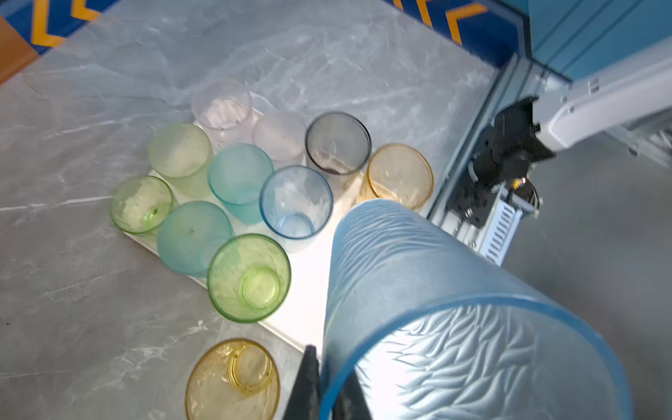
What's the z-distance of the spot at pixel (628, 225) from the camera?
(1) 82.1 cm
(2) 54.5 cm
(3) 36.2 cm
2
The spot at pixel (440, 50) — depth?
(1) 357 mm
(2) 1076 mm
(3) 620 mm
3
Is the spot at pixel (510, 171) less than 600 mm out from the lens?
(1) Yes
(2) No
1
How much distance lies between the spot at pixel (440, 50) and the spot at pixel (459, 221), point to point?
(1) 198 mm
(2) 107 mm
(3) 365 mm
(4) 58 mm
3
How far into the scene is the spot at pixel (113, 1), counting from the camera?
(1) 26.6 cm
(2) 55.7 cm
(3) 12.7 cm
2
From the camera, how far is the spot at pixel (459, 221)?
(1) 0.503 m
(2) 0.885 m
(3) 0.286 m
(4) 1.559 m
1
